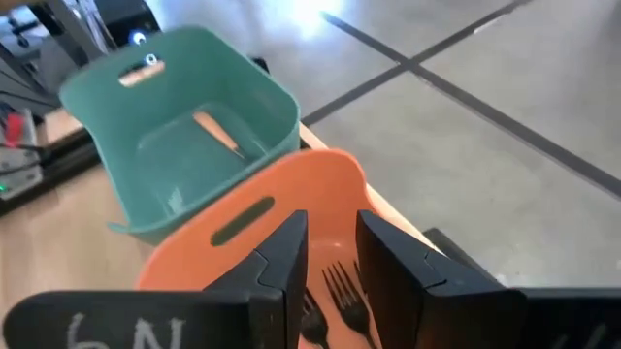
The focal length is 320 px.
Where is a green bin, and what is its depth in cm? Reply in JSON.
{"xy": [173, 169], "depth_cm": 41.8}
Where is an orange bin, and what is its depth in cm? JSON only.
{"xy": [313, 182], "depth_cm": 26.4}
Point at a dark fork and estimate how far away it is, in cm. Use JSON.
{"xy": [313, 329], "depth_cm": 27.5}
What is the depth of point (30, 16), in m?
2.398
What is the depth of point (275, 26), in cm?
230.8
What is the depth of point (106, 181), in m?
0.428
